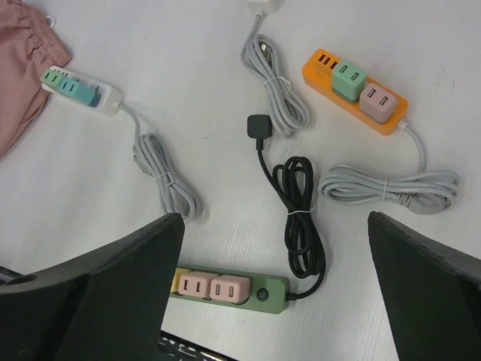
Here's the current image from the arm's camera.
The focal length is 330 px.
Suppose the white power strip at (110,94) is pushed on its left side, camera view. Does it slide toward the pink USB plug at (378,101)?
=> Yes
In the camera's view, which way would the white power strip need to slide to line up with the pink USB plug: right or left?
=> Right
